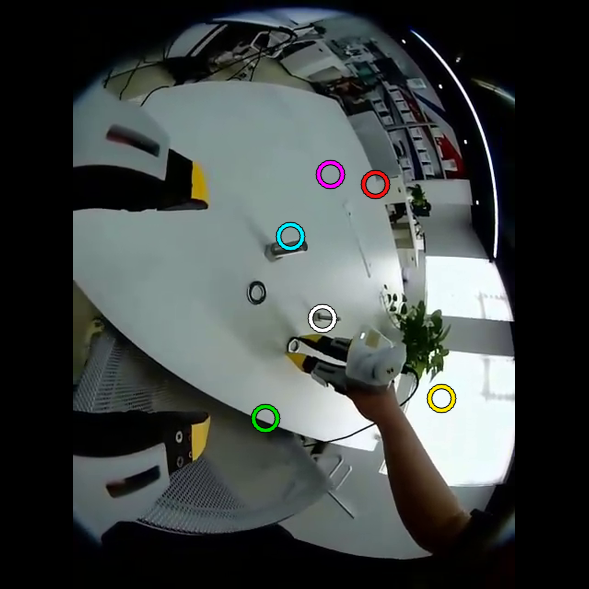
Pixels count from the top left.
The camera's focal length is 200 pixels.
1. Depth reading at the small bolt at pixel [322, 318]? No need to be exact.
39 centimetres
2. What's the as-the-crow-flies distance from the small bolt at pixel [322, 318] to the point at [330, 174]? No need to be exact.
40 centimetres
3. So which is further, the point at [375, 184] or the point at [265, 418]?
the point at [375, 184]
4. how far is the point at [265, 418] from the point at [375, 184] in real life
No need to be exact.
110 centimetres
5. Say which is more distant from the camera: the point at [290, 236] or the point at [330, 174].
the point at [330, 174]
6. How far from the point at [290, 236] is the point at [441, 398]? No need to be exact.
265 centimetres
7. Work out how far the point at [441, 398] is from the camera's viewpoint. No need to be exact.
166 centimetres
